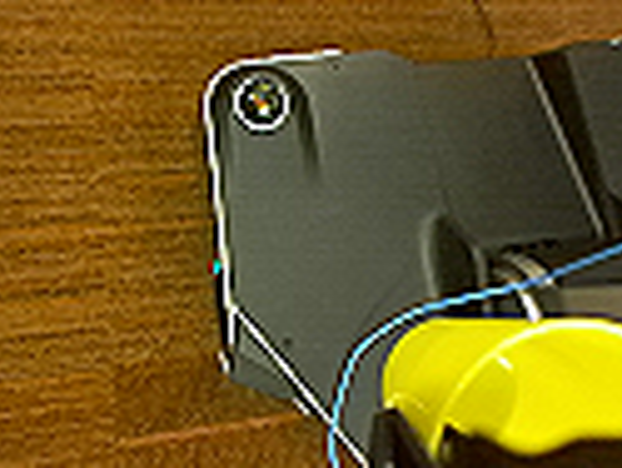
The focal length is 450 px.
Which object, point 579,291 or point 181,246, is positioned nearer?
point 579,291

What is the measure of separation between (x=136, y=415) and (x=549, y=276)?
608mm

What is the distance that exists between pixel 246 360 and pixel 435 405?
29.4cm

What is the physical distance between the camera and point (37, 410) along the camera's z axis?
667 millimetres

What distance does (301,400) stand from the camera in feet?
1.34

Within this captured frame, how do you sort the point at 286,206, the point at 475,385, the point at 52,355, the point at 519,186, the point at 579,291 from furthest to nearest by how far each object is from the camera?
the point at 52,355
the point at 519,186
the point at 286,206
the point at 579,291
the point at 475,385

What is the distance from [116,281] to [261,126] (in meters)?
0.39

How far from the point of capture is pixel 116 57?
28.87 inches

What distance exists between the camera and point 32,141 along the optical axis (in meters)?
0.69

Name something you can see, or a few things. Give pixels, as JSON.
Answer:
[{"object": "yellow bowl", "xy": [549, 395]}]

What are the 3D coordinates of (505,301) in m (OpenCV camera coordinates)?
(0.173, 0.060, 0.395)

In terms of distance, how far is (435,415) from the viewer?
143mm

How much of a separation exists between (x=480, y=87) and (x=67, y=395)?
712 millimetres

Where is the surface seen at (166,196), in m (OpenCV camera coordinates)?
(-0.227, -0.059, 0.723)

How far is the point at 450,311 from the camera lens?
41.7 cm

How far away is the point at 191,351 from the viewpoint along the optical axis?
70.6 centimetres

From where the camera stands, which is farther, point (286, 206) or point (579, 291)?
point (286, 206)

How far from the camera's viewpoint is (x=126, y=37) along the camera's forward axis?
2.410 ft
